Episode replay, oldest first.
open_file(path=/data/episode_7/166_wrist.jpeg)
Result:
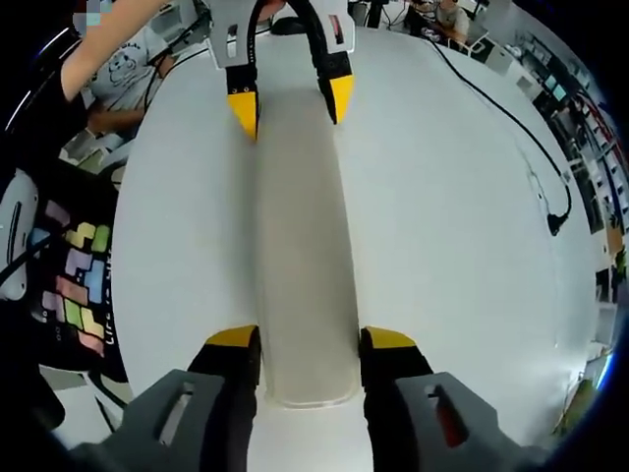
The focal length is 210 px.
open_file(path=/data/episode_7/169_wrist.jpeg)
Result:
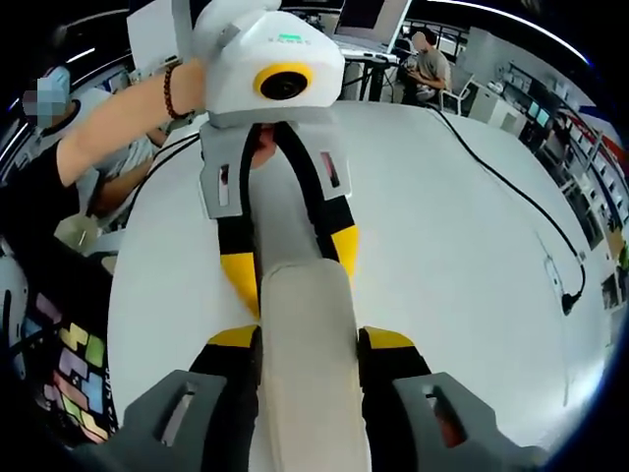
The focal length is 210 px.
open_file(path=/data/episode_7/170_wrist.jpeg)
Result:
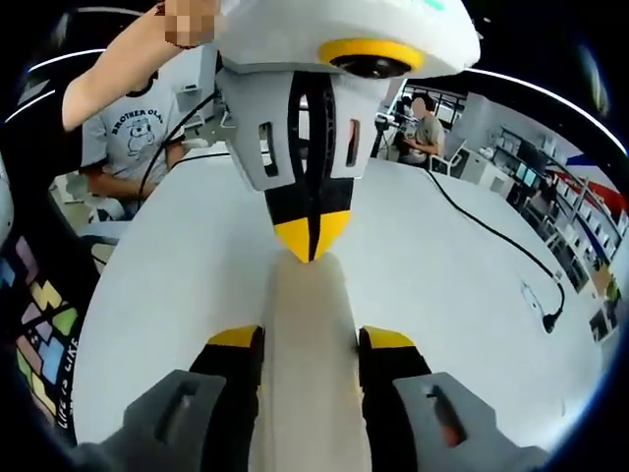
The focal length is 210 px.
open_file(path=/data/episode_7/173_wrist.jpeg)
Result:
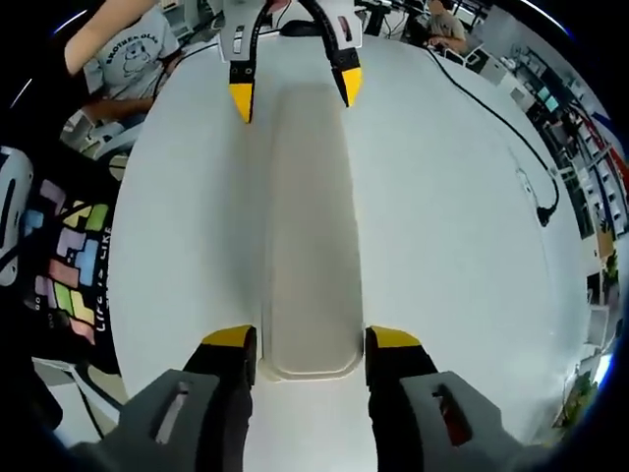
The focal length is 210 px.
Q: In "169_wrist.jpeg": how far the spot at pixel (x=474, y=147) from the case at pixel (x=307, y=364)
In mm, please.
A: 482
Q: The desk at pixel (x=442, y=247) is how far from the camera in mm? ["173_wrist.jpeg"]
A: 153
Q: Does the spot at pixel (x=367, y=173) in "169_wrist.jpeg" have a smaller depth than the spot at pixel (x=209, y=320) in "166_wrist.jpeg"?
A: No.
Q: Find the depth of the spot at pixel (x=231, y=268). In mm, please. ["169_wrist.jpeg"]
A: 118
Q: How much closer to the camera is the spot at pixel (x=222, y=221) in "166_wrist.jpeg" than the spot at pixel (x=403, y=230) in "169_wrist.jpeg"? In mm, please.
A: 36
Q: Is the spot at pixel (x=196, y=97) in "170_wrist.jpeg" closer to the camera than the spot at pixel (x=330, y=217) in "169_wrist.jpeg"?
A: No.
